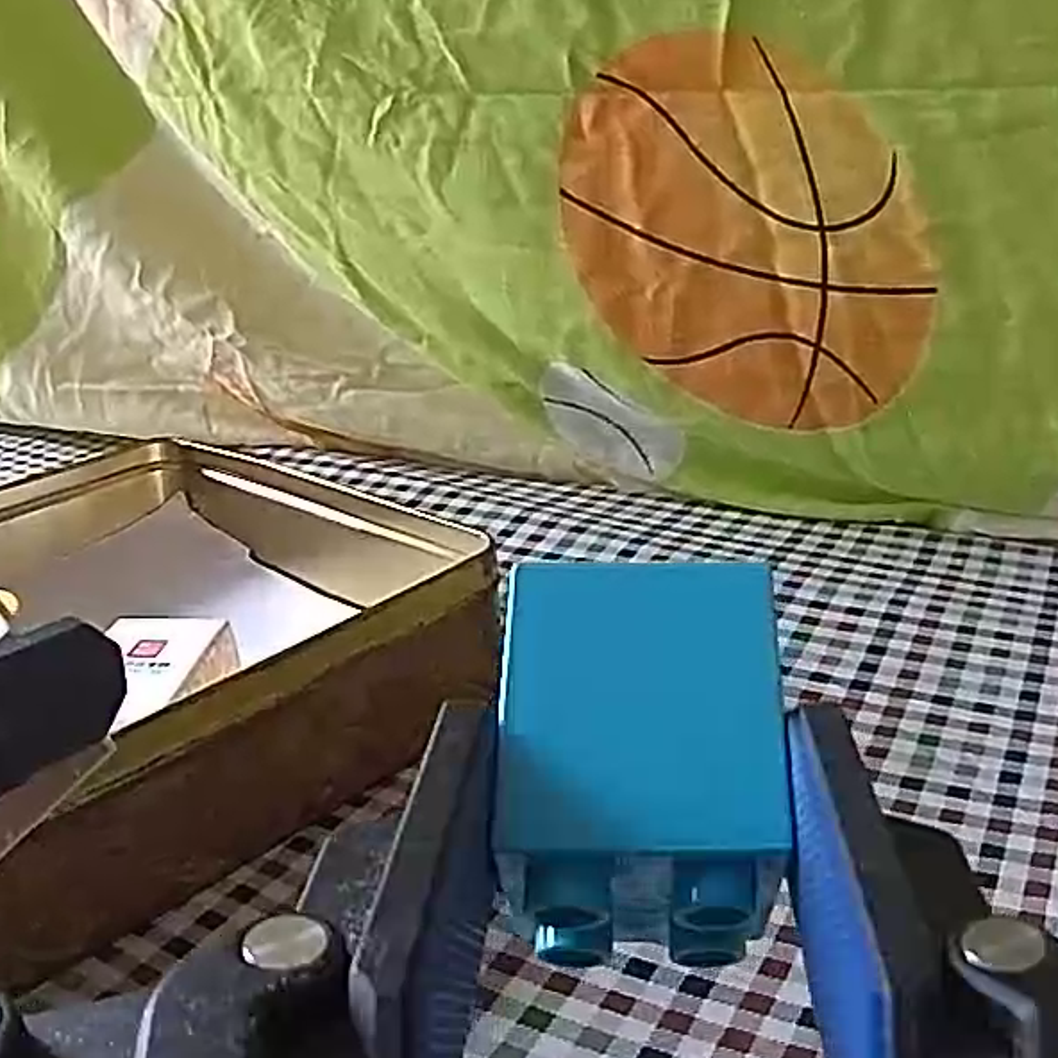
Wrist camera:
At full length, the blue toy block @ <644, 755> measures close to 0.044 meters.
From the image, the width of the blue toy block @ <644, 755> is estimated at 0.030 meters.
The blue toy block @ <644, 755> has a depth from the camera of 0.111 meters.
